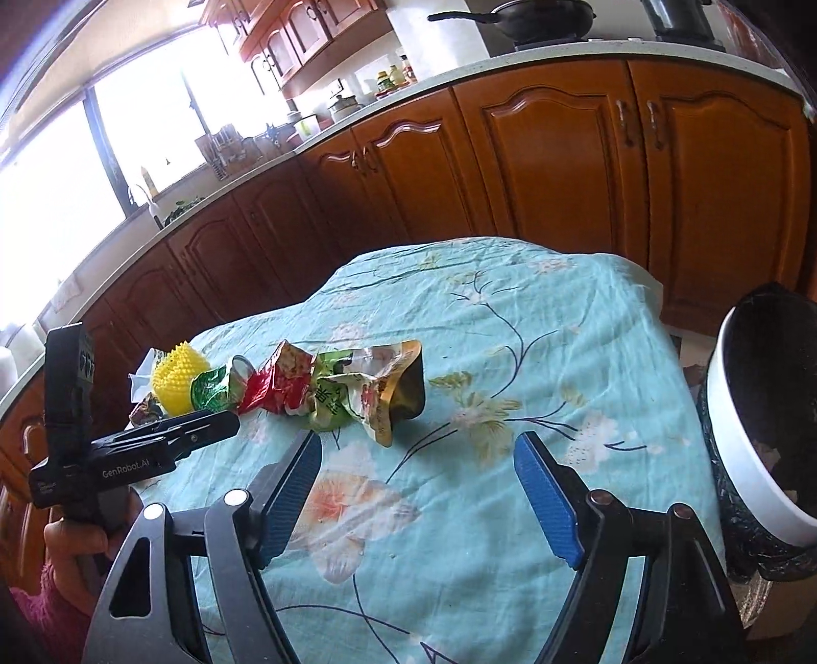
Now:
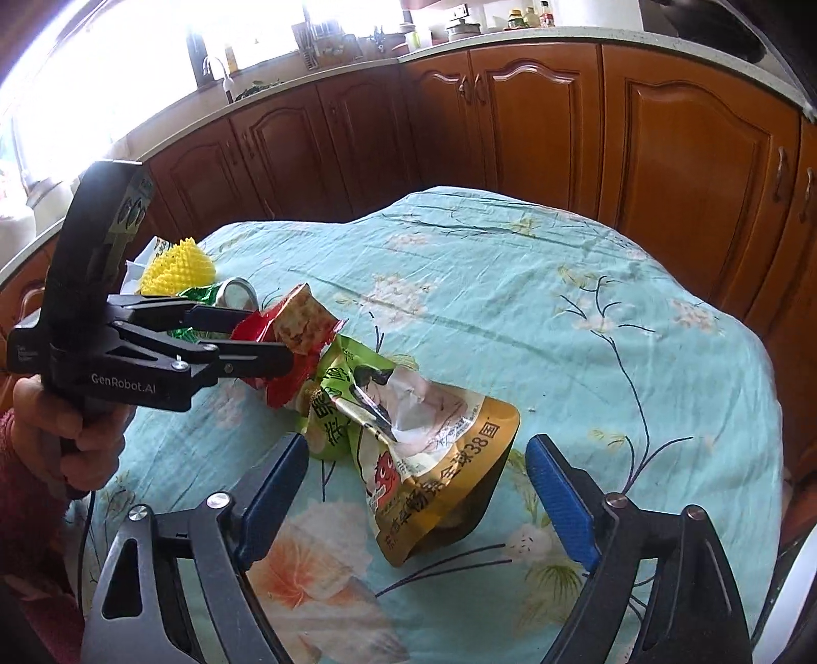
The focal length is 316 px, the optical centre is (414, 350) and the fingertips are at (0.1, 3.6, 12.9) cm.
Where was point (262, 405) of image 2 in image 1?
[283, 422]
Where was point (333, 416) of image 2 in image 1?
[329, 398]
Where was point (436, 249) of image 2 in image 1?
[366, 297]
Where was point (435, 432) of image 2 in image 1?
[383, 368]
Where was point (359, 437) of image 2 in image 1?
[348, 395]
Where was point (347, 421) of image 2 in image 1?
[338, 395]
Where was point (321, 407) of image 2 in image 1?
[321, 396]
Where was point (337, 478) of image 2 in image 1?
[344, 434]
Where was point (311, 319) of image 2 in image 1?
[297, 357]
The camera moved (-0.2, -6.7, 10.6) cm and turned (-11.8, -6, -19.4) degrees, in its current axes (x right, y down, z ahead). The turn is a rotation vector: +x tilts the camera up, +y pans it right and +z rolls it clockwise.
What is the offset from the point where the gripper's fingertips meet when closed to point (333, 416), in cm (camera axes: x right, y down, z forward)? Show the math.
Match in image 1: (329, 398)
Lens distortion: small
With the camera's turn undone = (329, 398) rotated by (11.8, 6, 19.4) degrees = (363, 309)
Parallax in y = 309 - 416 = -107 px
Pixels from centre = 309 - 350 = -41 px
Depth = (focal length * move down - pixels from centre * move ahead) / parallax = (316 * (-6.7) - (-41) * 10.6) / (-107) = (-2117.2 - (-434.6)) / (-107) = -1682.6 / (-107) = 15.7 cm
Right of the camera ~ -4.2 cm
Down from the camera ~ 3.4 cm
Offset = (right, down, depth) - fingertips = (-4.2, 3.4, 15.7) - (0.1, 3.6, 12.9) = (-4.3, -0.2, 2.8) cm
Would closing now pinch that exact spot? no
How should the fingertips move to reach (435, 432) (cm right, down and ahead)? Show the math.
Match in image 1: (383, 368)
Lens distortion: small
With the camera's turn undone = (383, 368) rotated by (11.8, 6, 19.4) degrees = (422, 298)
Parallax in y = 298 - 432 = -134 px
Pixels from centre = 298 - 350 = -52 px
Depth = (focal length * move down - pixels from centre * move ahead) / parallax = (316 * (-6.7) - (-52) * 10.6) / (-134) = (-2117.2 - (-551.2)) / (-134) = -1566 / (-134) = 11.7 cm
Right of the camera = (x - centre x) * depth / focal length = (435 - 414) * 11.7 / 316 = 0.8 cm
Down from the camera = (y - centre y) * depth / focal length = (432 - 350) * 11.7 / 316 = 3.0 cm
Offset = (right, down, depth) - fingertips = (0.8, 3.0, 11.7) - (0.1, 3.6, 12.9) = (0.7, -0.6, -1.2) cm
Would closing now pinch that exact spot? yes
